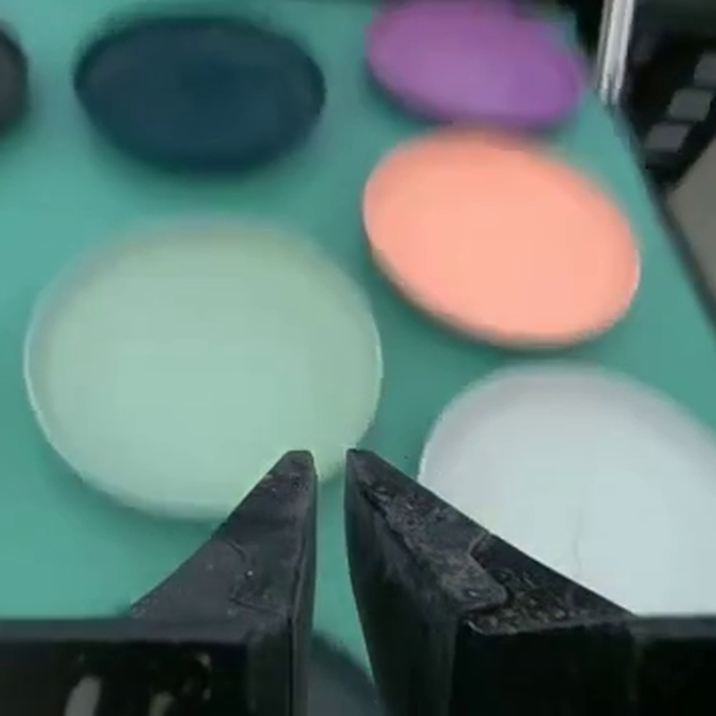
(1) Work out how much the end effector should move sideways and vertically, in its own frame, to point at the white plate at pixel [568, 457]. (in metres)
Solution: Move 0.158 metres right and 0.129 metres down.
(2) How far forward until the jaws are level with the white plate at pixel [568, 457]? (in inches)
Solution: Roughly 9.6 inches ahead of the tips.
